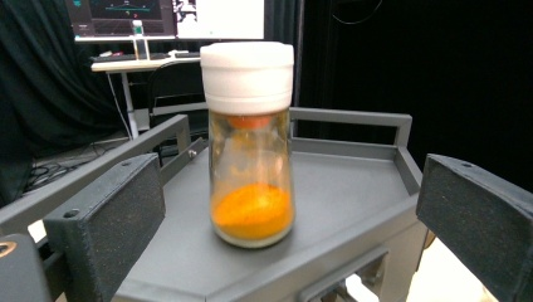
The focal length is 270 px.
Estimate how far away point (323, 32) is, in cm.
149.2
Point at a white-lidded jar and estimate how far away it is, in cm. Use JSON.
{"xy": [247, 67], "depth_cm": 13.9}
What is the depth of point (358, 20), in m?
1.368
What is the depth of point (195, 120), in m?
1.586
